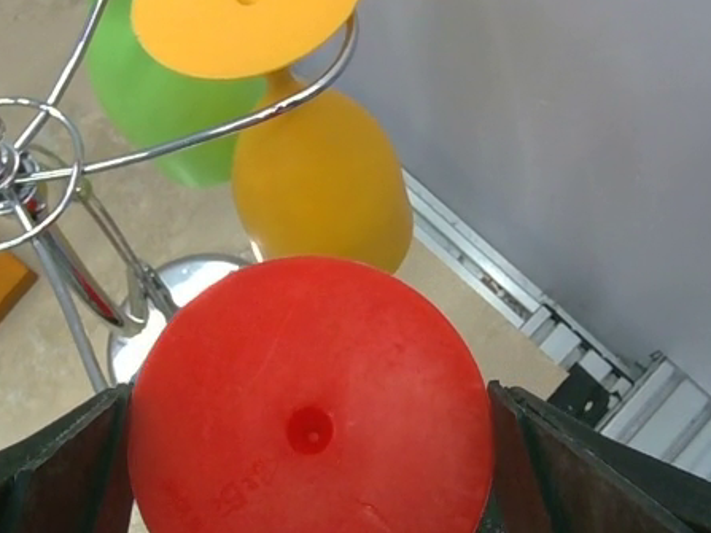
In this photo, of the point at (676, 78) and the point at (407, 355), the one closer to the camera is the point at (407, 355).
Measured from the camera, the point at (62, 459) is 99 millimetres away.
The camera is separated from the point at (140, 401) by 137 millimetres.
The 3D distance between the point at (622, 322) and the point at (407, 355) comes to 417 millimetres.
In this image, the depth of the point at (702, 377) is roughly 490 millimetres.
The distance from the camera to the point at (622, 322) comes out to 513 millimetres.
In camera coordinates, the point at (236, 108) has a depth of 323 millimetres.
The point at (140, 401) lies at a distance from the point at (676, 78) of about 280 millimetres.
